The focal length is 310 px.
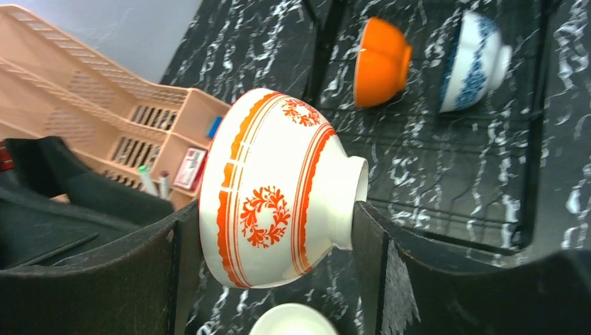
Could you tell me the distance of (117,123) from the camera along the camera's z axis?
606mm

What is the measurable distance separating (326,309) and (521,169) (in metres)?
0.294

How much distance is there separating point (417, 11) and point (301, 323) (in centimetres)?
49.8

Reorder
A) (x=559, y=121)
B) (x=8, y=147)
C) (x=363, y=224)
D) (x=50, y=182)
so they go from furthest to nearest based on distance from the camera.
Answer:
(x=559, y=121) > (x=50, y=182) > (x=8, y=147) > (x=363, y=224)

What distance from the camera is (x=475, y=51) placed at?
0.317 m

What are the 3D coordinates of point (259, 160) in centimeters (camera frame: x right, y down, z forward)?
(-1.5, -0.3, 12.5)

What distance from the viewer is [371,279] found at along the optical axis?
112mm

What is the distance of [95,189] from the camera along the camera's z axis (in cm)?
26.1

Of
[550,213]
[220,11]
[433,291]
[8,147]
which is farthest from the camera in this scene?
[220,11]

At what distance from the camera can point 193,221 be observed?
0.412 feet

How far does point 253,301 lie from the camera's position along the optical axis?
1.421ft

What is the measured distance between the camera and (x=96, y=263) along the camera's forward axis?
0.236ft

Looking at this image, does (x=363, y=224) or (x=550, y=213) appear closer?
(x=363, y=224)

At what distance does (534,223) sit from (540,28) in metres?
0.268

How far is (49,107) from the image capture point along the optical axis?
55.2cm

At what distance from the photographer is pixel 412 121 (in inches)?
17.22

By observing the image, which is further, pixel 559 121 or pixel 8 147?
pixel 559 121

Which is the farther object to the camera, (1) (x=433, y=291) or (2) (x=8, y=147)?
(2) (x=8, y=147)

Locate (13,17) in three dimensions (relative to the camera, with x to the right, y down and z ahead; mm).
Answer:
(-443, -236, 481)

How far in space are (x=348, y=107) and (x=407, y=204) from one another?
178 millimetres

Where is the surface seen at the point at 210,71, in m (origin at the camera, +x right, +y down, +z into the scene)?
(-0.178, -0.202, 0.646)

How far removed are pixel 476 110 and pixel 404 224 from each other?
18.1cm

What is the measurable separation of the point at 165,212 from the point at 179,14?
632 mm
